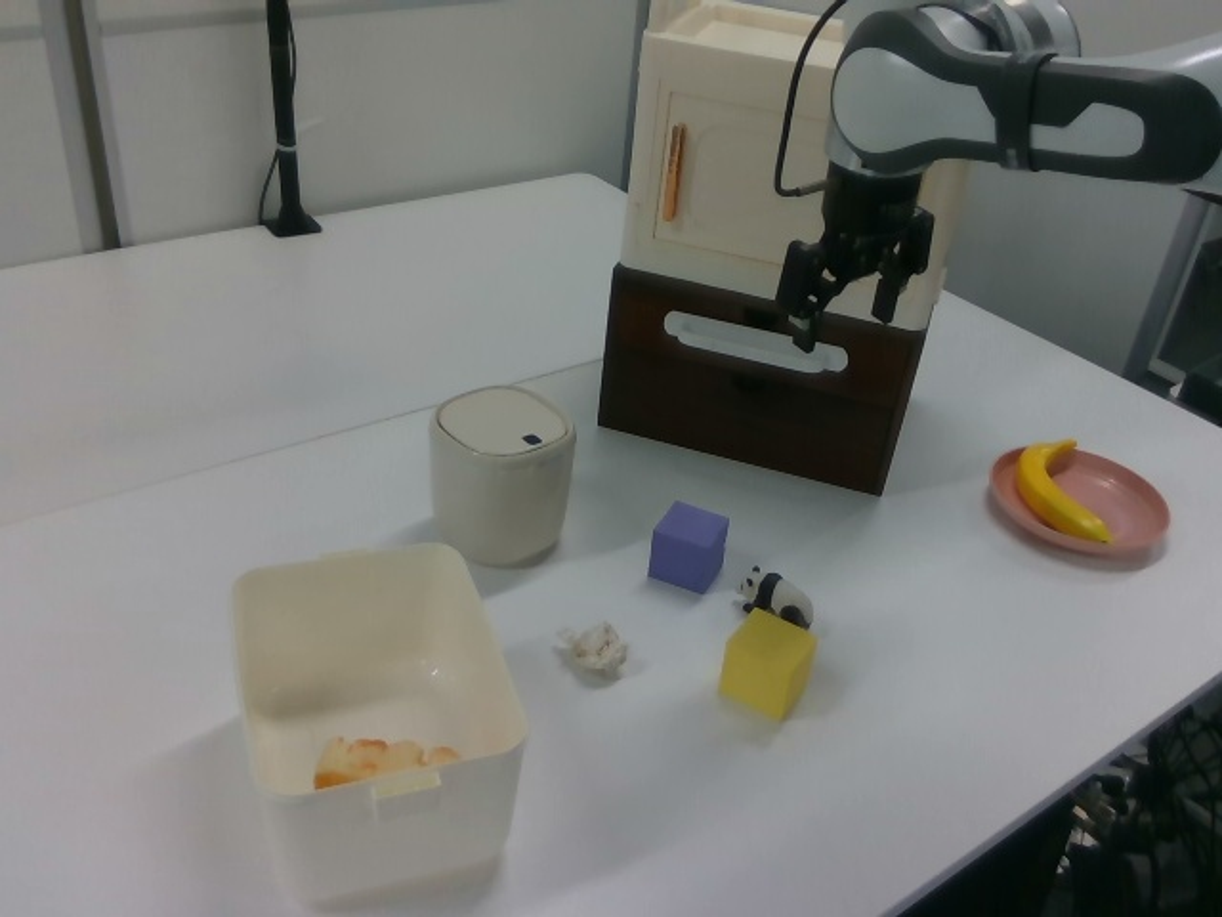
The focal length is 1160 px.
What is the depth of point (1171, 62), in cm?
63.6
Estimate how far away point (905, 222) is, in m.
0.94
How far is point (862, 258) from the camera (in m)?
0.96
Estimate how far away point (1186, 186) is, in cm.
65.1
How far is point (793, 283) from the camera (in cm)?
96.4
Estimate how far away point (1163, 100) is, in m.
0.63
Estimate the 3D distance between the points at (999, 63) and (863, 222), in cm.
24.5
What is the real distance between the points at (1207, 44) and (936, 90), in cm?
14.9
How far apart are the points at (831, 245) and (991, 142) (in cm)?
25.9
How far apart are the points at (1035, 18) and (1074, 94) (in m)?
0.14
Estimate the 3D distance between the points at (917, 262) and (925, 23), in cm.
31.2
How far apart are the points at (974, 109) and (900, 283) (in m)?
0.33
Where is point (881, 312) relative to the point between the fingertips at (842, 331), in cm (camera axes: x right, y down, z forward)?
3.8, -1.9, 1.5
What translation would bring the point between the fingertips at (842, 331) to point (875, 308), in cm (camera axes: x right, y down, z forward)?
3.4, -2.3, 2.0
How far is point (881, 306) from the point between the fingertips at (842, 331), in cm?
4.6
